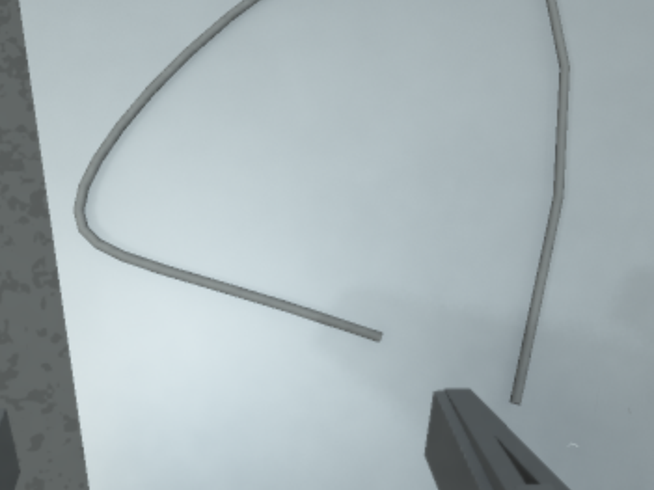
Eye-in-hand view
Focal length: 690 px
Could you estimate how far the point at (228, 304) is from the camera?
199 mm
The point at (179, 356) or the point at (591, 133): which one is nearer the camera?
the point at (179, 356)
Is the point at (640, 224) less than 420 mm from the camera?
yes
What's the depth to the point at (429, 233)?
223 mm
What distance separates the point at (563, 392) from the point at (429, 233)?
63 mm
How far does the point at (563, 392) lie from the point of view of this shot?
222 mm
